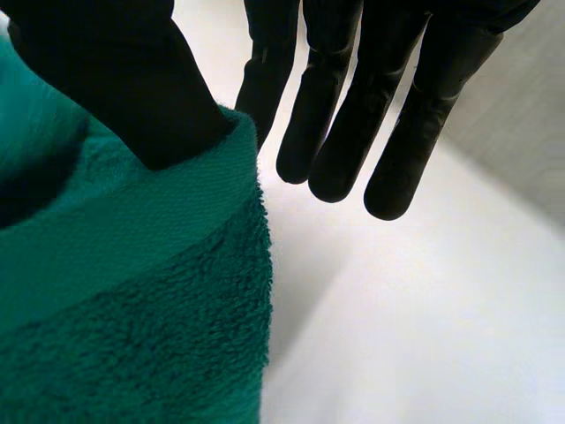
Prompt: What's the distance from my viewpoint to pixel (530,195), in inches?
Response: 22.9 inches

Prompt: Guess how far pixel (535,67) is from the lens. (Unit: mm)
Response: 518 millimeters

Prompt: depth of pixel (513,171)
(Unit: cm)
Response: 58.7 centimeters

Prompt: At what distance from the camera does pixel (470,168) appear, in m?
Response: 0.553 meters

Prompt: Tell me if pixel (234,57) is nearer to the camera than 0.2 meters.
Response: no

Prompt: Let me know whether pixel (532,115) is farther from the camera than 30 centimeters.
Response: yes

